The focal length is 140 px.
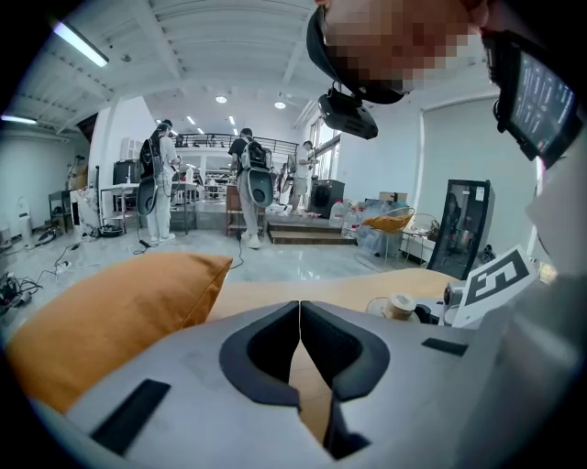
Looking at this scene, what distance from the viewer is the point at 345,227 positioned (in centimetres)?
220.9

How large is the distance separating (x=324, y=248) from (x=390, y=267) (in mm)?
864

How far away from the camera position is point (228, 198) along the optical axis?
69.22 inches

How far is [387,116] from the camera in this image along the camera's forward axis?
6.026ft

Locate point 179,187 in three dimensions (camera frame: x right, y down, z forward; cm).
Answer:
(-156.0, -61.5, 148.8)

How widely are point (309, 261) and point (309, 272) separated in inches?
8.78

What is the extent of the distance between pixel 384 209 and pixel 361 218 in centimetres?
45.4

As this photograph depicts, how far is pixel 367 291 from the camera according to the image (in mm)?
257

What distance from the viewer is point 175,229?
1760 millimetres

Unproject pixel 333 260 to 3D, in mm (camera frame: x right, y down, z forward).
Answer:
(426, 312, 1505)

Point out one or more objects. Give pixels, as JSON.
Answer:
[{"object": "container", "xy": [400, 305]}]

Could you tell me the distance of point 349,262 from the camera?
4.873 ft

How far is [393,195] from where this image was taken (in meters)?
1.906

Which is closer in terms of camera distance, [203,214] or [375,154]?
[203,214]

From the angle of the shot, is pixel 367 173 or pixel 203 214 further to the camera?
pixel 367 173

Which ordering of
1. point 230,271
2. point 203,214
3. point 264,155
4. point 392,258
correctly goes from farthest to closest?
point 203,214, point 392,258, point 264,155, point 230,271

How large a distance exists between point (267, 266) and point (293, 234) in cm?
87.4

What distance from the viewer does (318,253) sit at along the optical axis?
1.659 meters
